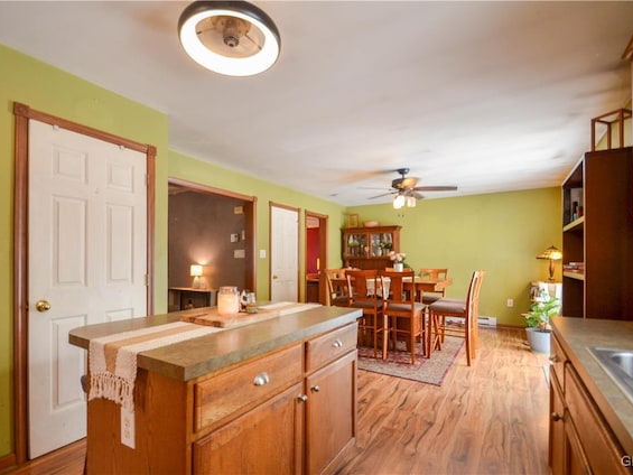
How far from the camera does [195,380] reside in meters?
0.96

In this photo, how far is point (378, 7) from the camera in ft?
4.82

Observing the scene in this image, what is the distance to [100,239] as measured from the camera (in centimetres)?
215

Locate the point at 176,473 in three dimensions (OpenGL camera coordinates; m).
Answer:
(-0.41, -0.69, -0.95)

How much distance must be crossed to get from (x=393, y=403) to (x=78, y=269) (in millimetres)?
2457

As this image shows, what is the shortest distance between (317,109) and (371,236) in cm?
419

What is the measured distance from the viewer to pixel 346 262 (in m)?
6.66

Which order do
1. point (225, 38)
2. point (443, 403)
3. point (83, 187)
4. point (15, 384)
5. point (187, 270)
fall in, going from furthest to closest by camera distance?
point (187, 270), point (443, 403), point (83, 187), point (15, 384), point (225, 38)

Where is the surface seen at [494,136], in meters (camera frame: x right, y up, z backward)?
(1.58, 0.90, -3.02)

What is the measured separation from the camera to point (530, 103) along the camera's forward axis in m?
2.40

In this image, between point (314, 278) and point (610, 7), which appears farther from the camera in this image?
point (314, 278)

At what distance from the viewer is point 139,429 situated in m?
1.04

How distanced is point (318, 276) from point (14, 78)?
4.80 meters

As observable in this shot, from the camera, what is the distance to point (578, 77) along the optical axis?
2.07 metres

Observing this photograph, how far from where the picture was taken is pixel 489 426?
233 centimetres

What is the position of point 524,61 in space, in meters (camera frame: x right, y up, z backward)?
(1.15, 0.98, -1.89)

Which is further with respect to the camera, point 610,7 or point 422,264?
point 422,264

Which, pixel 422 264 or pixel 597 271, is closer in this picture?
pixel 597 271

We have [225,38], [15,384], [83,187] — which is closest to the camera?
[225,38]

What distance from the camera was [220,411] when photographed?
1047 millimetres

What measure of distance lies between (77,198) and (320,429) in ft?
6.49

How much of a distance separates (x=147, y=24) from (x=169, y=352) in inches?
60.5

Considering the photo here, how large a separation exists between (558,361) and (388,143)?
225 centimetres
